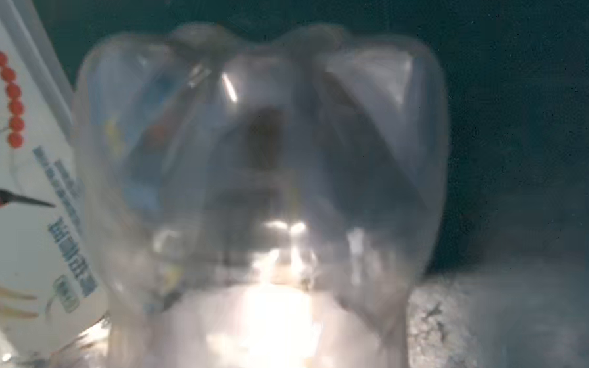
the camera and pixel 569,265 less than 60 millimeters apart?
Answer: No.
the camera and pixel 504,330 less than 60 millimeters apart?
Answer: No.
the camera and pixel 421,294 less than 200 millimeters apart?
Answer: Yes.
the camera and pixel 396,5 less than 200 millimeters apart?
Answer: Yes.
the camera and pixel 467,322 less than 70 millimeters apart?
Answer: No.
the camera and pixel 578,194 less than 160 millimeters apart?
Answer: Yes.
